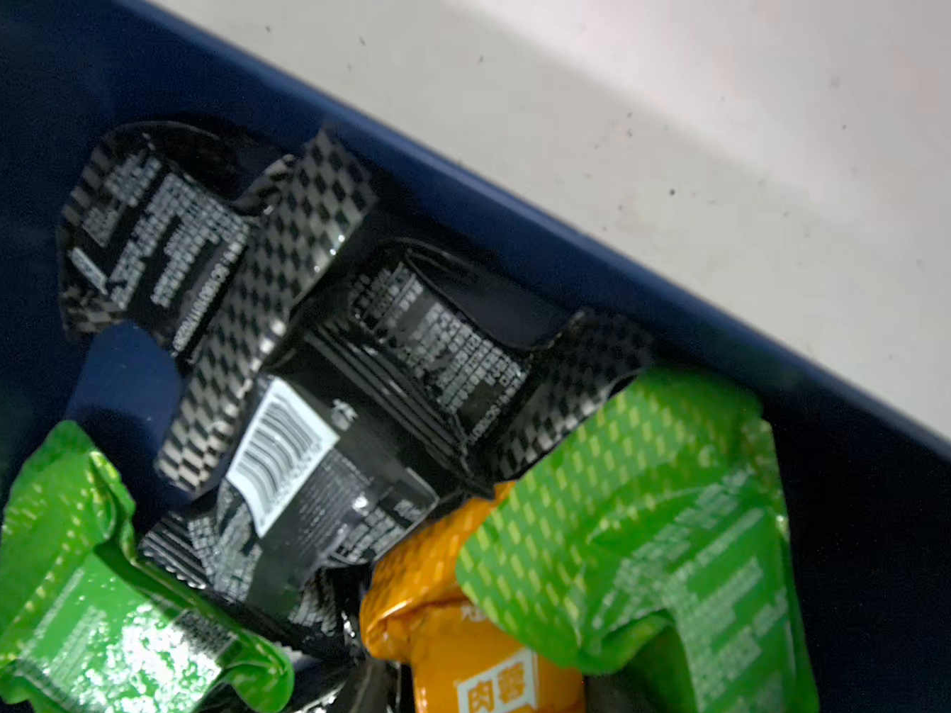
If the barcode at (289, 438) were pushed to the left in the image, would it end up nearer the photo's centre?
No
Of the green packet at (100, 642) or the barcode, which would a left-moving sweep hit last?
The green packet
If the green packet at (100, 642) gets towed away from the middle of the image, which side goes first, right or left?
Left
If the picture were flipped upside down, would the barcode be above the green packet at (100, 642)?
No
